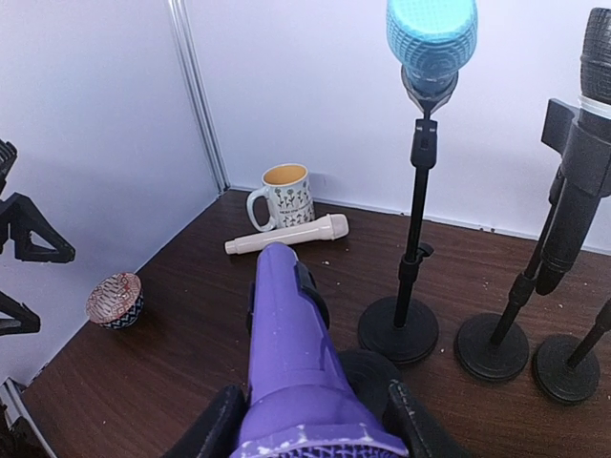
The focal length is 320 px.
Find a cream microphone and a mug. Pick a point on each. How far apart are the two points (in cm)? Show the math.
Cream microphone: at (331, 226), depth ≈ 58.3 cm
Mug: at (284, 190), depth ≈ 57.0 cm
Offset across the image ≈ 10.5 cm
Depth offset = 58.3 - 57.0 = 1.3 cm
Distance = sqrt(offset across the image^2 + depth offset^2) = sqrt(10.5^2 + 1.3^2) = 10.6 cm
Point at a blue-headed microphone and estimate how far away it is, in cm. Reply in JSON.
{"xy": [431, 33], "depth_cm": 10.4}
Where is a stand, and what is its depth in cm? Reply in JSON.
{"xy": [397, 326], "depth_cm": 41.4}
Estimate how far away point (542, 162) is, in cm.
47.4
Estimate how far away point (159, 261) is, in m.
0.63
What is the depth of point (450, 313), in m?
0.44
